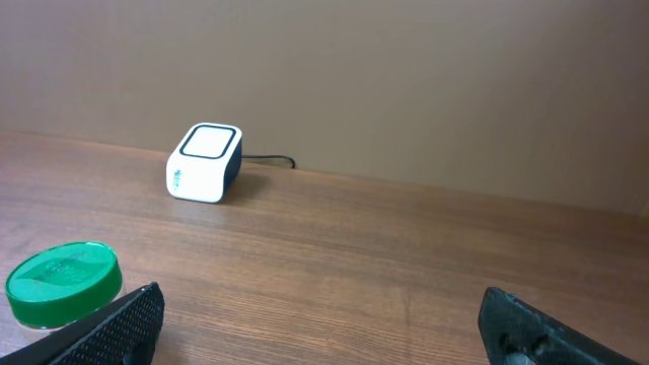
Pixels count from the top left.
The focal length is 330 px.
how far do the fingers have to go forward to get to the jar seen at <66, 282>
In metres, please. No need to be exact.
0.10 m
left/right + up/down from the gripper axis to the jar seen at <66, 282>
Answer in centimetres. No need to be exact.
Left by 18 cm / down by 8 cm
